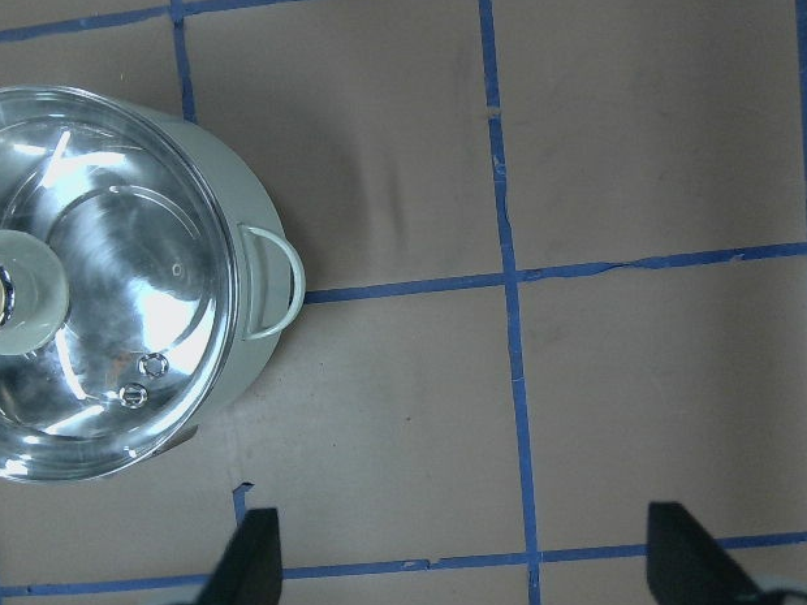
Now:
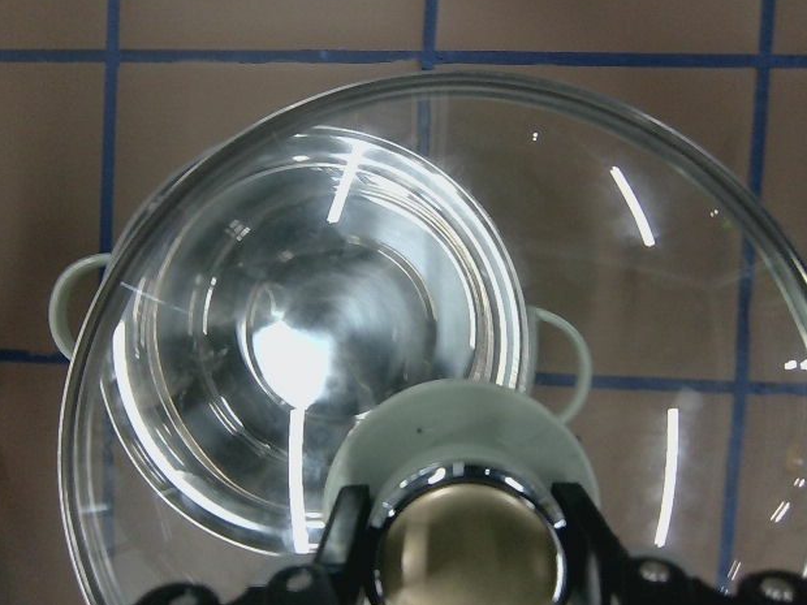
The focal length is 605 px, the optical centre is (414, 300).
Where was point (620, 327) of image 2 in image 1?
[391, 236]
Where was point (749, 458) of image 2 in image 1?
[524, 338]
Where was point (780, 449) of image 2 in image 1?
[550, 326]
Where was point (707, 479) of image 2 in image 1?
[490, 362]
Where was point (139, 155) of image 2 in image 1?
out of view
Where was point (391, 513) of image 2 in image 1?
moved
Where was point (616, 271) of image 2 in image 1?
[380, 185]
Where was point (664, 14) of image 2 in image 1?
out of view
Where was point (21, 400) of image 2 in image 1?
out of view
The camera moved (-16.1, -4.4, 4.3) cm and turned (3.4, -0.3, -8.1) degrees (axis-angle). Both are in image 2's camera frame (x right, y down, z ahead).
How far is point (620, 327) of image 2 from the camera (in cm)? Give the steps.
Same point in image 1: (391, 236)
Lens distortion: small
With the camera's turn undone = (391, 236) rotated by (-3.4, 0.3, 8.1) degrees = (401, 270)
Parallax in x = 401 - 620 = -219 px
Pixels from centre = 401 - 414 = -13 px
Depth = (focal length · move right - pixels from centre · move ahead) / parallax = (605 · (-16.1) - (-13) · 4.3) / (-219) = (-9740.5 - (-55.9)) / (-219) = -9684.6 / (-219) = 44.2 cm
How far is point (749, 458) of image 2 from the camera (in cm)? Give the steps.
Same point in image 1: (524, 338)
Lens distortion: small
With the camera's turn undone = (524, 338) rotated by (-3.4, 0.3, 8.1) degrees = (519, 390)
Parallax in x = 519 - 749 = -230 px
Pixels from centre = 519 - 414 = 105 px
Depth = (focal length · move right - pixels from centre · move ahead) / parallax = (605 · (-16.1) - 105 · 4.3) / (-230) = (-9740.5 - 451.5) / (-230) = -10192 / (-230) = 44.3 cm
